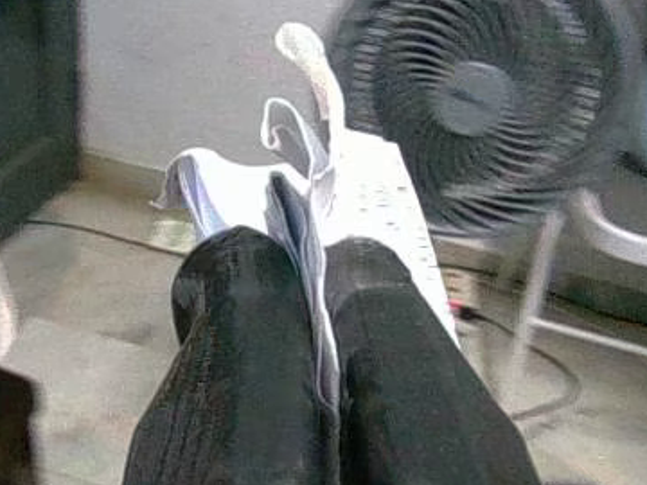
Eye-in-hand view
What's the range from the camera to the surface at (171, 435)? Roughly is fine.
6cm
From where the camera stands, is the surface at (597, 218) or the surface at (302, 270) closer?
the surface at (302, 270)
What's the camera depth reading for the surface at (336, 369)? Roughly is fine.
7cm
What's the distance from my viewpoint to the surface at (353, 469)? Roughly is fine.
6cm
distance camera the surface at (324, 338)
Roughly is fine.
7cm
